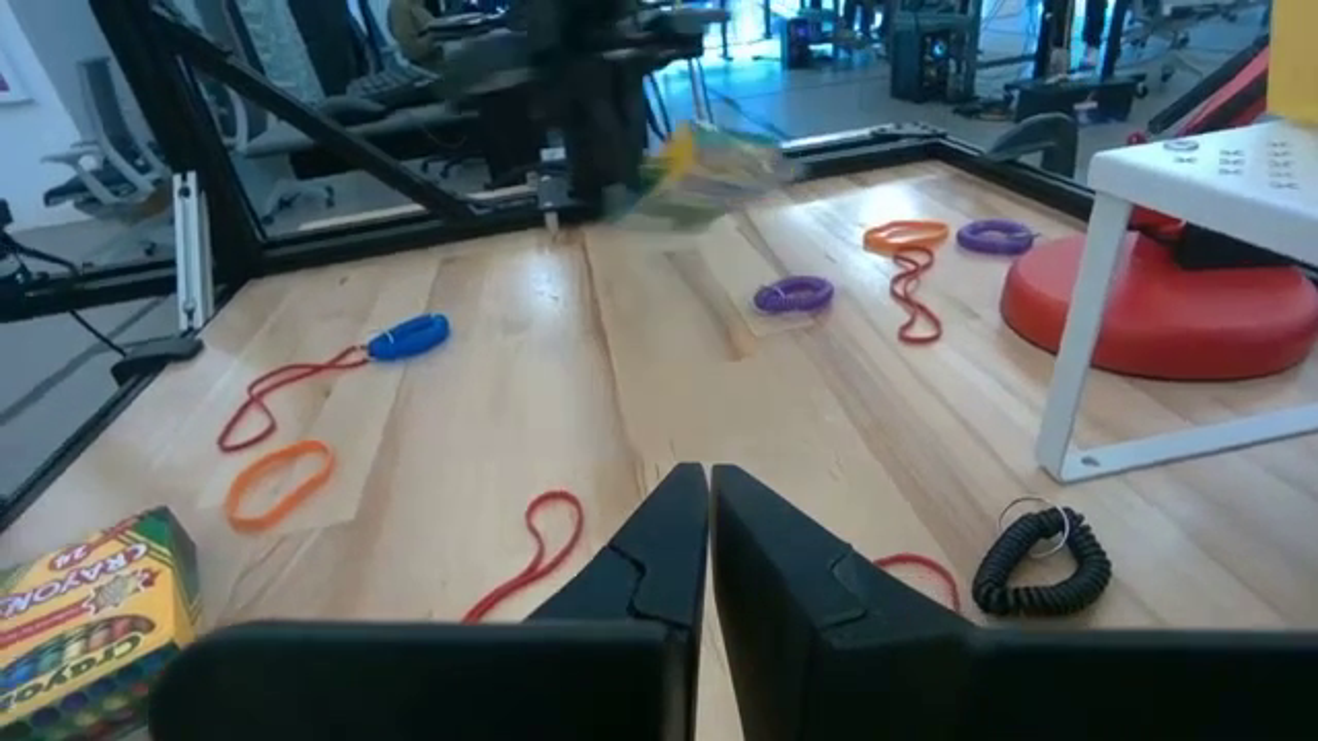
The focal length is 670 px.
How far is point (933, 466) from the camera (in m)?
0.30
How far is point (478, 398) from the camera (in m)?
0.41
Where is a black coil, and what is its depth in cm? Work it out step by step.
Location: (1003, 600)
Edge pixels: (981, 562), (1108, 562)
Span in the image = 1108 − 981 = 127 px
Real span ≈ 4.2 cm
Depth = focal length × real span / span in the image = 670 × 4.2 / 127 = 22.2 cm
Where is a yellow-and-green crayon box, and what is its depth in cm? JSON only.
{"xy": [103, 600], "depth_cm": 25.7}
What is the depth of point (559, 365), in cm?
42.8
